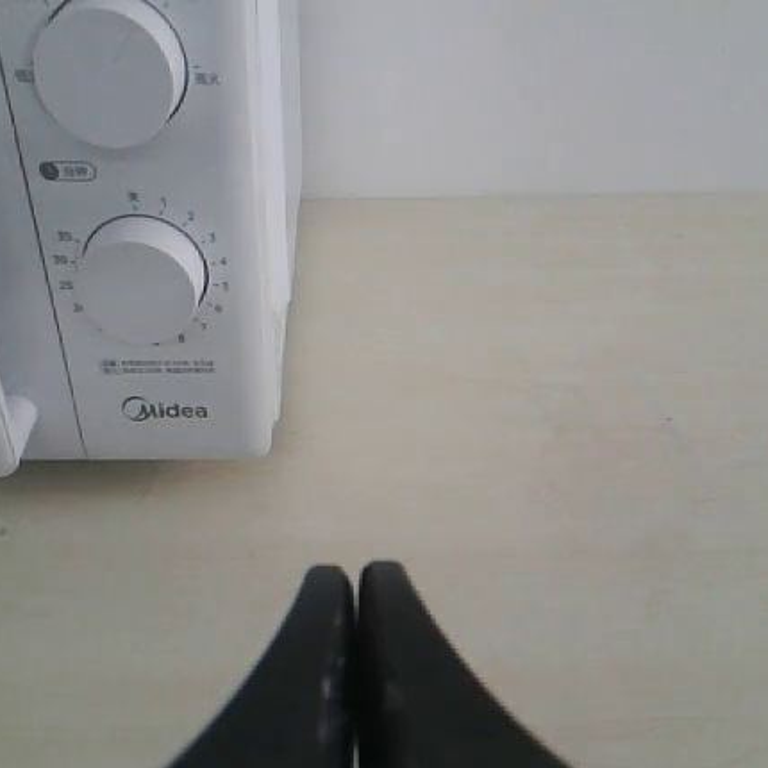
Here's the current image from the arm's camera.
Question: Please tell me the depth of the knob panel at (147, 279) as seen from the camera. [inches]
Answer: About 12.5in from the camera.

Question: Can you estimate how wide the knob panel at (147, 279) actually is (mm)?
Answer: About 45mm across.

